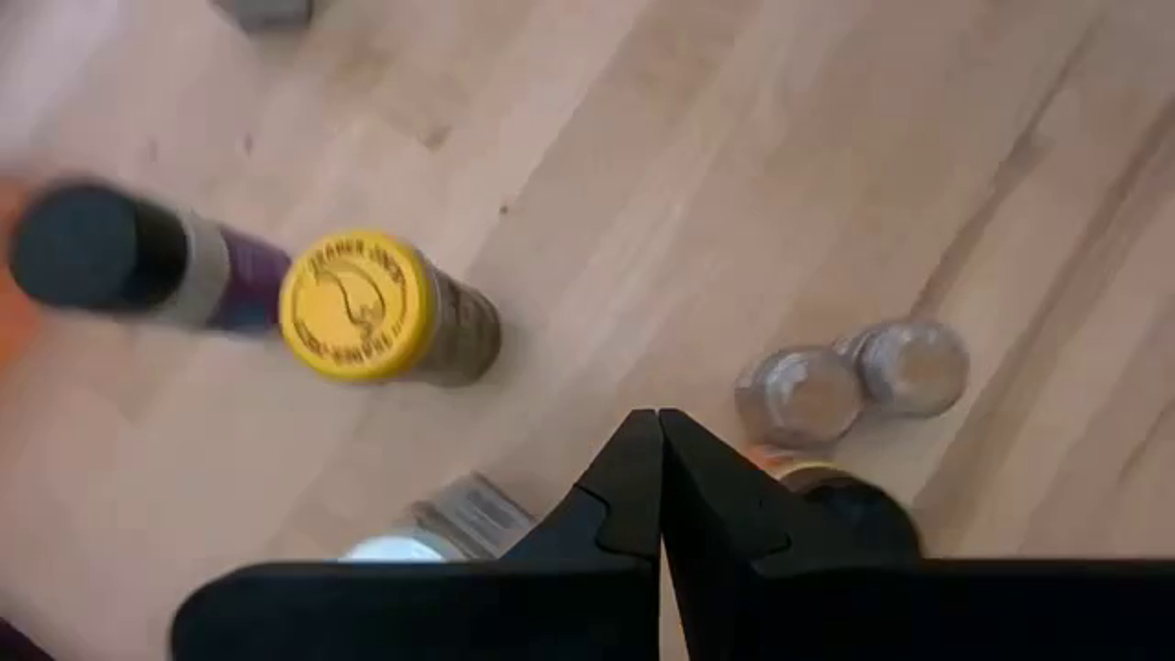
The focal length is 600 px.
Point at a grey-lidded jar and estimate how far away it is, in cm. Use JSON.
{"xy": [907, 355], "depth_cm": 22.2}
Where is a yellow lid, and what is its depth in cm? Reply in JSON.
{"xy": [357, 287], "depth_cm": 18.2}
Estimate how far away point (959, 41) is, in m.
0.29
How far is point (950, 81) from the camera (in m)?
0.29
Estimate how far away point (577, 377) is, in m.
0.28
